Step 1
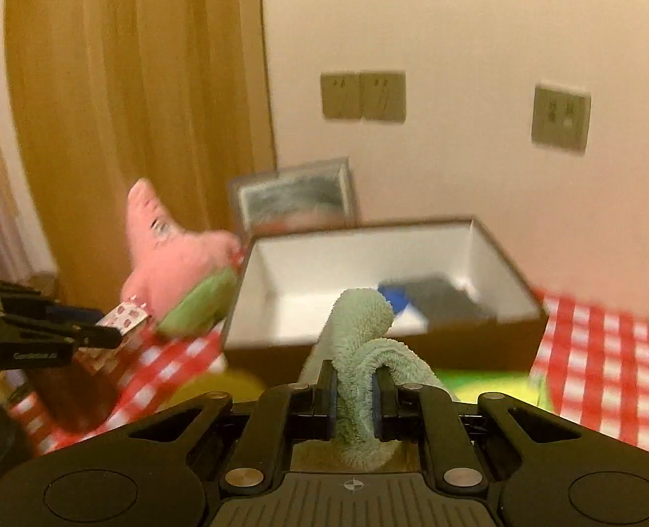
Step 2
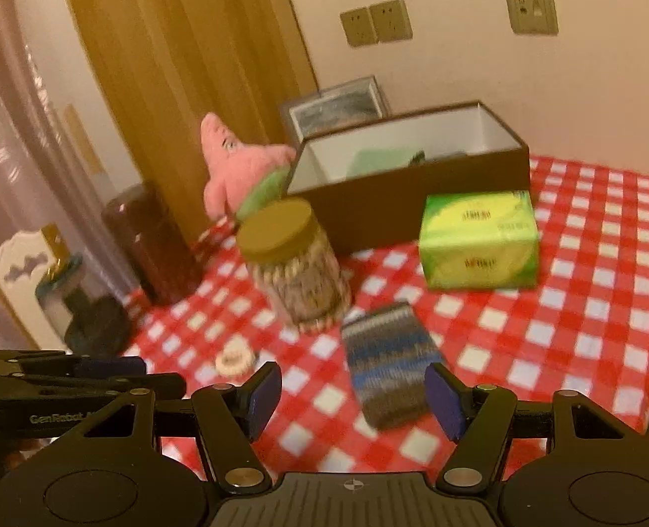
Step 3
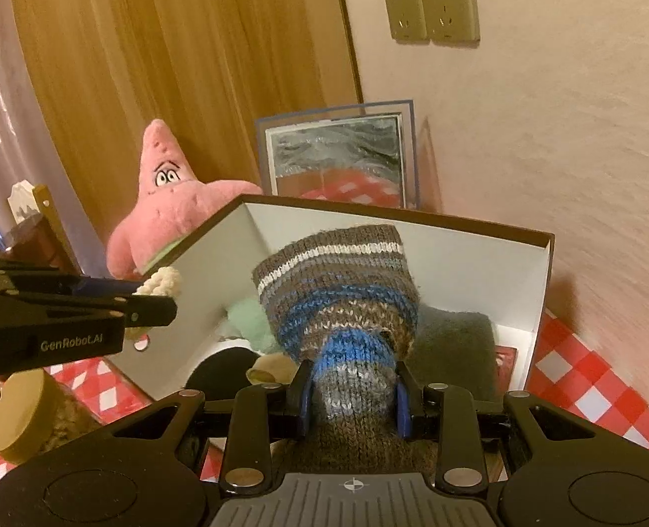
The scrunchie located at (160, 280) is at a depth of 225 mm.
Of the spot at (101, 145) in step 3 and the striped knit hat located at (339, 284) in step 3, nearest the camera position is the striped knit hat located at (339, 284) in step 3.
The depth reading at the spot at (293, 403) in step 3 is 94 mm.
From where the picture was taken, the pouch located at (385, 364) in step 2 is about 355 mm away.
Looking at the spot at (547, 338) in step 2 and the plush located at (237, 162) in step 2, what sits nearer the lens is the spot at (547, 338) in step 2.
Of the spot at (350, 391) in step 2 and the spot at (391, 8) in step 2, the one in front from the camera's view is the spot at (350, 391) in step 2.
